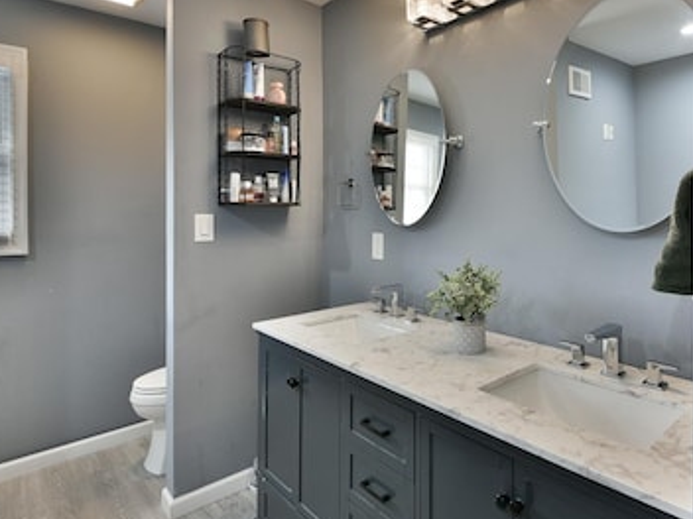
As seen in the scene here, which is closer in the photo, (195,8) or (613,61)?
(613,61)

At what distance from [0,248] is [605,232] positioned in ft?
9.09

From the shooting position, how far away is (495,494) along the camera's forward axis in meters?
1.04

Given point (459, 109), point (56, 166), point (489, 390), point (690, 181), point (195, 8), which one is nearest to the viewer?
point (690, 181)

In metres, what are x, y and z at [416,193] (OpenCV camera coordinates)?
(0.32, -0.29, 1.98)

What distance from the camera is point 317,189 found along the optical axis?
2.63 meters

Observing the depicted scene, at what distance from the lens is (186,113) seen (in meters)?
2.20

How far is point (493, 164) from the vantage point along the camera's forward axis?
5.54 feet

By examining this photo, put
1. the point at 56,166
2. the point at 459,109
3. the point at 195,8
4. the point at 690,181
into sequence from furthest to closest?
the point at 56,166
the point at 195,8
the point at 459,109
the point at 690,181

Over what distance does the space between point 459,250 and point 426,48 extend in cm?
88

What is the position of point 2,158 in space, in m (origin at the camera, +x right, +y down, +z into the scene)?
(-1.66, -0.52, 2.57)

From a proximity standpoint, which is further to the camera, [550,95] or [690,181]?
[550,95]

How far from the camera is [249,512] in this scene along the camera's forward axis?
2.30 m

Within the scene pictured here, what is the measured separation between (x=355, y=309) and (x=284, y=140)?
3.05 ft

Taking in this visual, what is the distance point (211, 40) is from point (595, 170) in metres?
1.80

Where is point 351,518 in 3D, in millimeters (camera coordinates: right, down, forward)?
(33, 771, 1482)

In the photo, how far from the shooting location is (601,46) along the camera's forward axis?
131 cm

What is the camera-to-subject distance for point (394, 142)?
208cm

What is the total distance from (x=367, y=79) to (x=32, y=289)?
2.05 metres

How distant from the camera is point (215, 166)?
2305mm

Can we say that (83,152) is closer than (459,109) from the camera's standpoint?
No

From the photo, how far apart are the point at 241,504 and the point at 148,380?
793mm

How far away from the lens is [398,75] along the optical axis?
2.06m
